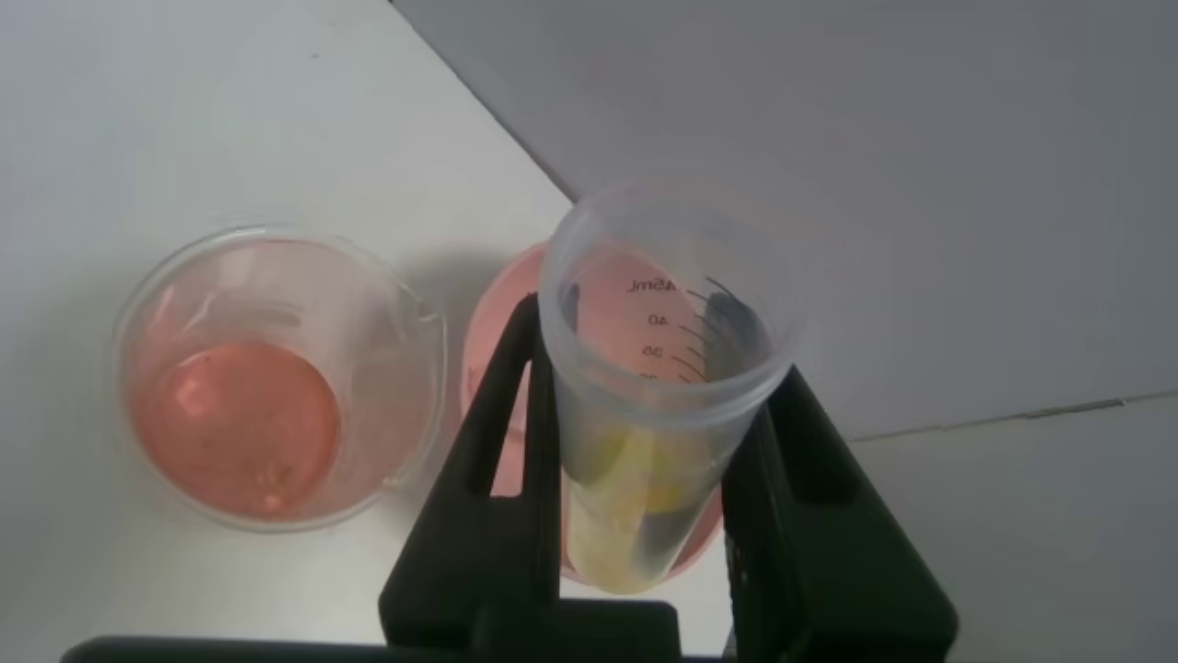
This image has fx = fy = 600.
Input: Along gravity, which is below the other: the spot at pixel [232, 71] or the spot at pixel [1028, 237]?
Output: It's the spot at pixel [232, 71].
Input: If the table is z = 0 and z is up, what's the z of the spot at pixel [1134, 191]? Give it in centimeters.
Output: It's 23.0 centimeters up.
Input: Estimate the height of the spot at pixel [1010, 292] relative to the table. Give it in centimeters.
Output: Its height is 17.5 centimeters.
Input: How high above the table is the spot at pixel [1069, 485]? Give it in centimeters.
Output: It's 14.4 centimeters up.
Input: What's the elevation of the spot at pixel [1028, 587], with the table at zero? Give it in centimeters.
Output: Its height is 7.8 centimeters.
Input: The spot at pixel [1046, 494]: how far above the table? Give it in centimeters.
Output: It's 13.0 centimeters up.
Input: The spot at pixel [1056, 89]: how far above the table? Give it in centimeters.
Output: Its height is 22.6 centimeters.
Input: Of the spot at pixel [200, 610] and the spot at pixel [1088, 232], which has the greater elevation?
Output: It's the spot at pixel [1088, 232].
